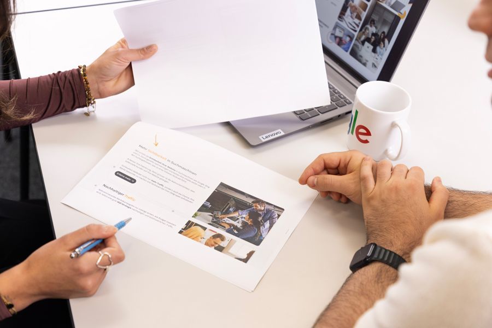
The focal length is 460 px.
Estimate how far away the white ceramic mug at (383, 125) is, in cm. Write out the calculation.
Opposite edges: (379, 80), (379, 160)
Physical span ≈ 15.6 cm
Apparent span = 160 − 80 = 80 px
Depth = focal length × physical span / apparent span = 460 × 15.6 / 80 = 89.7 cm
